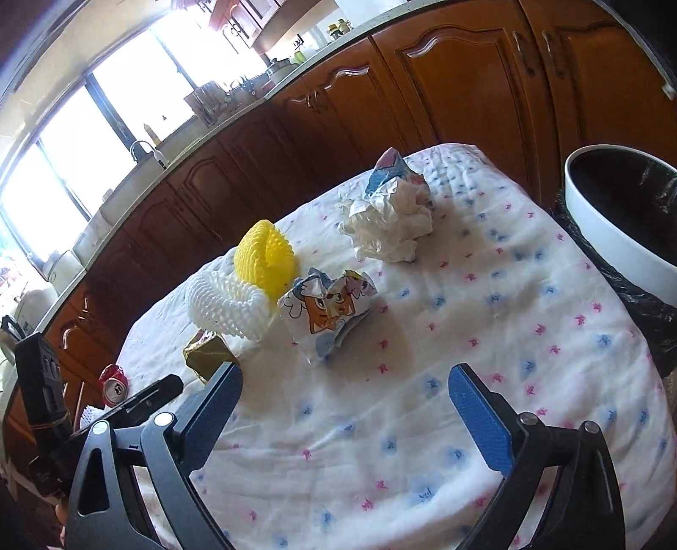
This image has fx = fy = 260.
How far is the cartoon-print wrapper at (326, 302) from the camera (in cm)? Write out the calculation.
Actual size ≈ 6.2 cm
Endpoints: (294, 341), (353, 271)
Apparent size = √((353 − 294)² + (341 − 271)²) = 92 px
Depth = focal length × actual size / apparent size = 260 × 6.2 / 92 = 17.5 cm
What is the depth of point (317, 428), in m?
0.157
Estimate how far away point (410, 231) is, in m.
0.197
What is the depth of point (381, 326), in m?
0.186
